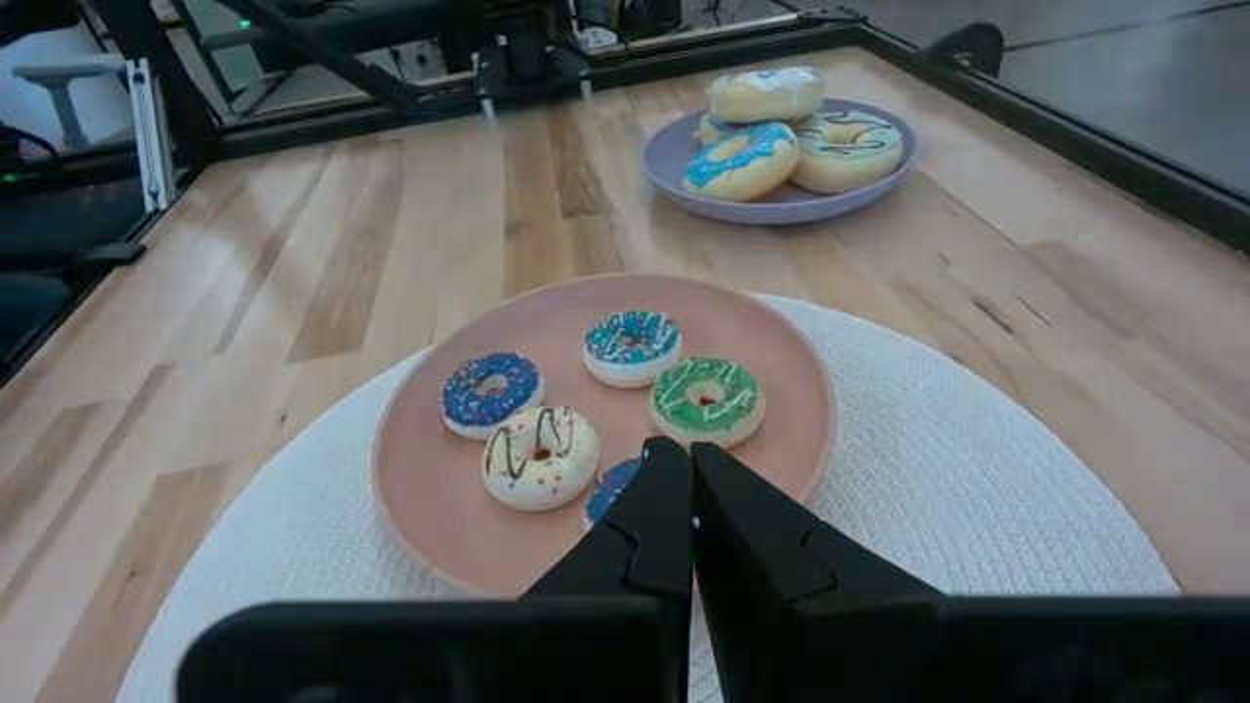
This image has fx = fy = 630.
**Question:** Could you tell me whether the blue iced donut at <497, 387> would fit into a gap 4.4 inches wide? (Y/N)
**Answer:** Y.

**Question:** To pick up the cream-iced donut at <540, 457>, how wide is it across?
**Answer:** About 1.9 inches.

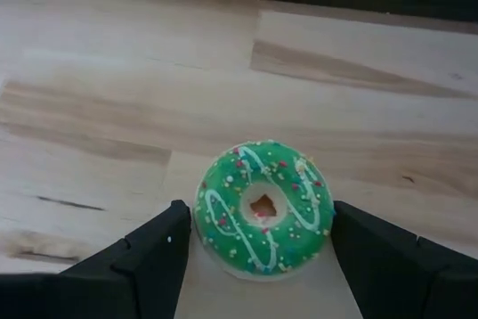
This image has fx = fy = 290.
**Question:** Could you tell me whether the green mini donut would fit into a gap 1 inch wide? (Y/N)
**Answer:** N.

